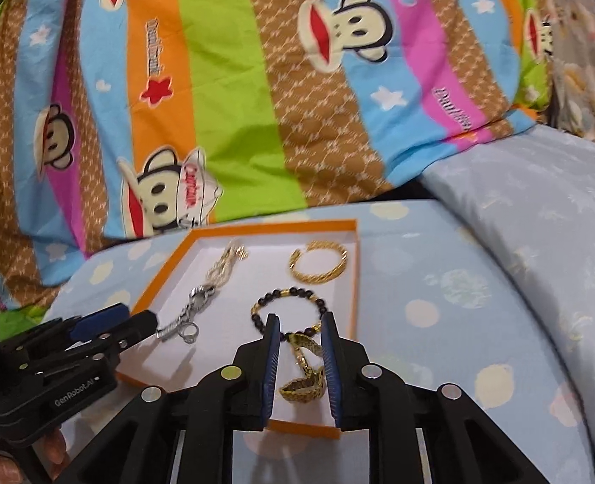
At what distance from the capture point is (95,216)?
446mm

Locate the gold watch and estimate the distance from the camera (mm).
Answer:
(308, 371), 171 mm

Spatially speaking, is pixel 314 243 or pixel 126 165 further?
pixel 126 165

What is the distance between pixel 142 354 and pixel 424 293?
26.9 centimetres

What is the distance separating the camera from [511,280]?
190mm

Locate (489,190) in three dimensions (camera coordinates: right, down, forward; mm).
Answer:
(235, -67, 257)

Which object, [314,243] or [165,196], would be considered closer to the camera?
[314,243]

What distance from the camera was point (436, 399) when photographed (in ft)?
0.199

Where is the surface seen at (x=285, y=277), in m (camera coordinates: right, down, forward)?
(-0.012, 0.035, 0.261)

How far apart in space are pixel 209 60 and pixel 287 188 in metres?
0.303

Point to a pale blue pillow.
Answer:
[553, 248]

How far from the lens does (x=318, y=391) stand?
6.07 inches

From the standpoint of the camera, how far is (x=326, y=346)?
0.315 ft

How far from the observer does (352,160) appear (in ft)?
1.190

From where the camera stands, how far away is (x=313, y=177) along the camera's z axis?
1.330 ft

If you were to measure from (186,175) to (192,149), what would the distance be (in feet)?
0.159

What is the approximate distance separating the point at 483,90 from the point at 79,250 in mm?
1001

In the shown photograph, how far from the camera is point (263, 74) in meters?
0.399
